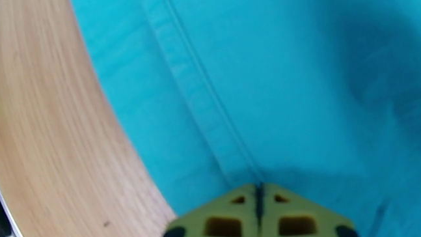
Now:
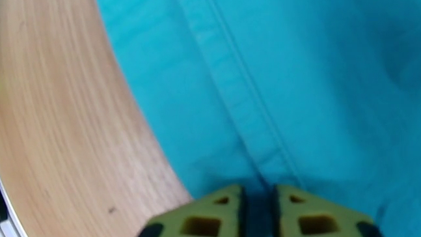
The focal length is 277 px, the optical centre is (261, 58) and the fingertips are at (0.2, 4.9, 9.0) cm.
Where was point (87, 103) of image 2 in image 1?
[79, 129]
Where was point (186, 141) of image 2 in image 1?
[167, 162]
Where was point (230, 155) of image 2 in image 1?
[206, 173]
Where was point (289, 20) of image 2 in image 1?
[255, 49]
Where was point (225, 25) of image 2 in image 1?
[197, 58]
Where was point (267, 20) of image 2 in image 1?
[235, 51]
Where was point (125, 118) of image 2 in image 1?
[113, 142]
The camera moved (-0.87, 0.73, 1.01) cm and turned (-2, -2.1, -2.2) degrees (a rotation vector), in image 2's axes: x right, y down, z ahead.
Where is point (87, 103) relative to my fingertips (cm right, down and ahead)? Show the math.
Match in image 1: (79, 129)
Lens distortion: small
Without the rotation = (79, 129) rotated by (2, 2.1, 2.2) degrees = (92, 111)
Disparity in y = 111 − 103 = 8 px, too small to triangulate
Depth by eye ≈ 9.7 cm
Right of the camera ≈ -7.4 cm
Down from the camera ≈ 1.9 cm
Offset = (right, down, depth) − fingertips = (-7.4, 1.9, 9.7) − (0.2, 4.9, 9.0) = (-7.6, -3.0, 0.7) cm
Is that point where the fingertips would close? no
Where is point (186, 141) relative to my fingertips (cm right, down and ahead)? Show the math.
Match in image 1: (167, 162)
Lens distortion: too large to triangulate
Depth by eye ≈ 9.5 cm
Right of the camera ≈ -2.8 cm
Down from the camera ≈ 3.1 cm
Offset = (right, down, depth) − fingertips = (-2.8, 3.1, 9.5) − (0.2, 4.9, 9.0) = (-3.0, -1.8, 0.5) cm
Is that point where the fingertips would close? maybe
